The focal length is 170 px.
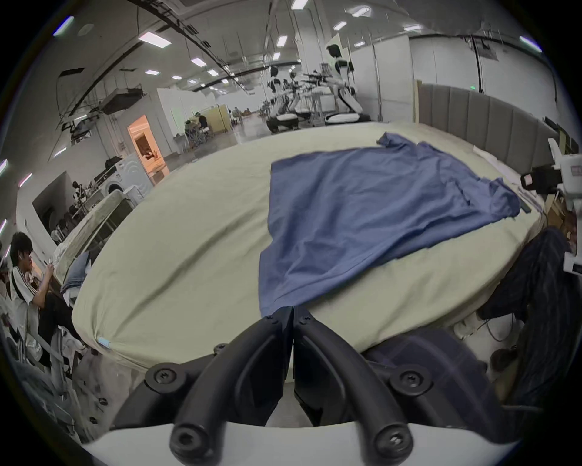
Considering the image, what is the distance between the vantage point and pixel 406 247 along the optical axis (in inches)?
8.30

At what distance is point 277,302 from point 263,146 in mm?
787

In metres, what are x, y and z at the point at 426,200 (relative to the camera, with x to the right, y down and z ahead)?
(0.263, -0.064, 0.263)

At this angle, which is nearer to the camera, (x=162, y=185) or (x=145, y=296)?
(x=145, y=296)

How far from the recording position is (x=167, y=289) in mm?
232

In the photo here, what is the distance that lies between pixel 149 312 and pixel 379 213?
42.3 cm

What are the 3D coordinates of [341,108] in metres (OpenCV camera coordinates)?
(1.457, -3.641, 4.012)

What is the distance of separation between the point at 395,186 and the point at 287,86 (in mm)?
4069

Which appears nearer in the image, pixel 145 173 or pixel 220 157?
pixel 220 157

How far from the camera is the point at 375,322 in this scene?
155mm

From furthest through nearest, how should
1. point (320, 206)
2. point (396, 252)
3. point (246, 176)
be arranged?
1. point (246, 176)
2. point (320, 206)
3. point (396, 252)

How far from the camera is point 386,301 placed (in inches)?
6.63

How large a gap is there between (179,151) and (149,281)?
24.758ft

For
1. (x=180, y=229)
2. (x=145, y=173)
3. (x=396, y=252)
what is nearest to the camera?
(x=396, y=252)

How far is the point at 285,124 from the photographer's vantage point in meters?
3.330

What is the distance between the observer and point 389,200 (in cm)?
29.0

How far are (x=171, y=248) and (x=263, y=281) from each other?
0.243 metres

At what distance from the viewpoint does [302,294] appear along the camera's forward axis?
185 millimetres

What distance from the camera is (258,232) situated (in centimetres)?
29.1

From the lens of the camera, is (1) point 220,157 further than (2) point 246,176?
Yes

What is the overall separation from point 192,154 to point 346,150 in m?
5.600

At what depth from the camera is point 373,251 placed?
21.3cm

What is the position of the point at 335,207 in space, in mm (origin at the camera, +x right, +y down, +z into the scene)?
(78, -48, 300)
